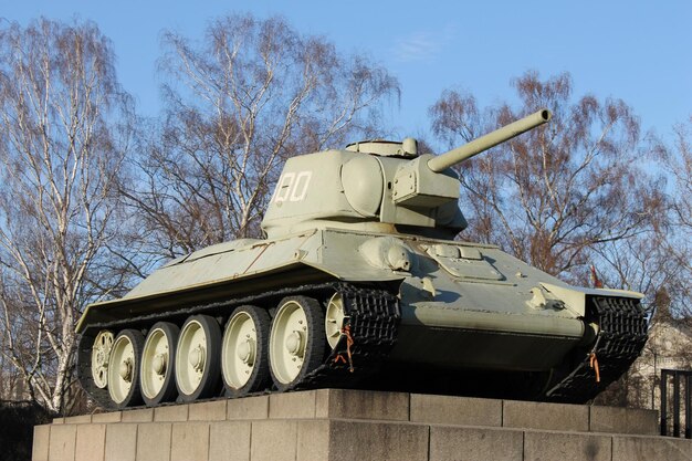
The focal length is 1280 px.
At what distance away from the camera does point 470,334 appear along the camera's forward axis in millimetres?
12812

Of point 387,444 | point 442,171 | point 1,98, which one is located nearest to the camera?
point 387,444

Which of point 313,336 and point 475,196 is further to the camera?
point 475,196

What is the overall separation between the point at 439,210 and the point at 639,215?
19.0 metres

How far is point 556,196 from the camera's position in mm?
33094

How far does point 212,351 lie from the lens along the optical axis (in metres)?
14.5

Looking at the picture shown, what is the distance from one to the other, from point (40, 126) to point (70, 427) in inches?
520

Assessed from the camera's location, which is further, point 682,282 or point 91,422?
point 682,282

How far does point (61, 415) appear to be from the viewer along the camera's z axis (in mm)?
27250

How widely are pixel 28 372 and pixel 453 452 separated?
2063cm

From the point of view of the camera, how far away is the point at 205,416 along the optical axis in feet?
45.9

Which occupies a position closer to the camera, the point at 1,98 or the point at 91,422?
the point at 91,422

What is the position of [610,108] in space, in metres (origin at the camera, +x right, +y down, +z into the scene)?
(6.95, -3.19, 33.66)

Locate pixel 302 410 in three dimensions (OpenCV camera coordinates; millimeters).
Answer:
(-411, 1698, 12086)

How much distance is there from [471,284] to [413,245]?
0.97 meters

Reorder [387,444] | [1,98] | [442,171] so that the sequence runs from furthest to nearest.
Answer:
[1,98], [442,171], [387,444]

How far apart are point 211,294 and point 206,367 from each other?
0.86 metres

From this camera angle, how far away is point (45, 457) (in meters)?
18.0

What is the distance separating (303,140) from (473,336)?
17469 millimetres

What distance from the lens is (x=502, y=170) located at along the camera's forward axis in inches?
1307

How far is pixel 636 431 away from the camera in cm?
1323

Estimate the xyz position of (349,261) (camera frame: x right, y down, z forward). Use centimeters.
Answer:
(4, 32, 1310)

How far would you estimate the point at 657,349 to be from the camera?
3606 cm
